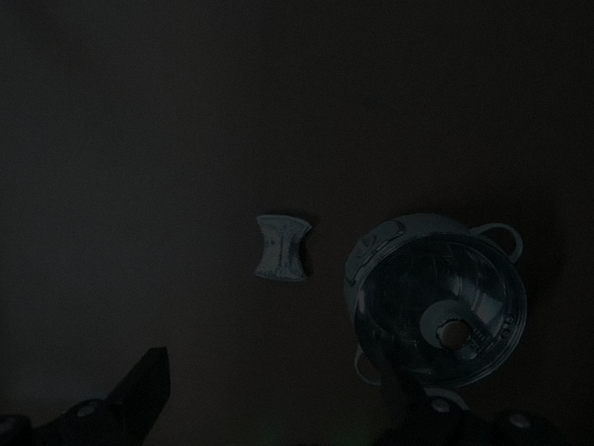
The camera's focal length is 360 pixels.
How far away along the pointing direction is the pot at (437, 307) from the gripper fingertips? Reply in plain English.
That'd be 302 mm.
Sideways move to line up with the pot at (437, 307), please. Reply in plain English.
188 mm to the right, more or less.
